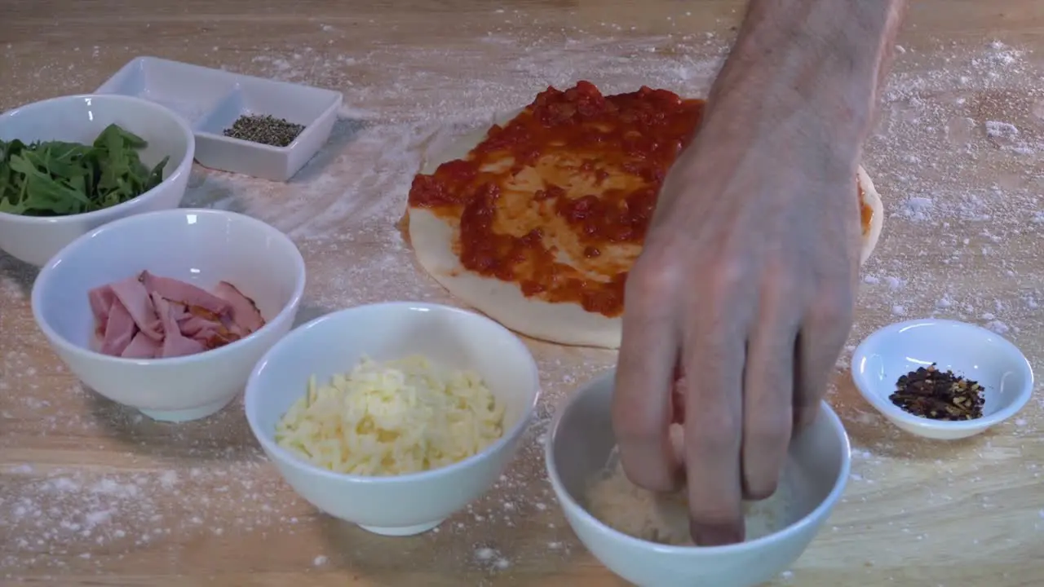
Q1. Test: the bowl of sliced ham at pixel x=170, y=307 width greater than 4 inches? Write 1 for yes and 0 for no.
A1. 1

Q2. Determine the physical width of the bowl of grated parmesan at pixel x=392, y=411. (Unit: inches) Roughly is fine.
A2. about 5 inches

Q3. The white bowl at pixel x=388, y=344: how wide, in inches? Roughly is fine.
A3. about 5 inches

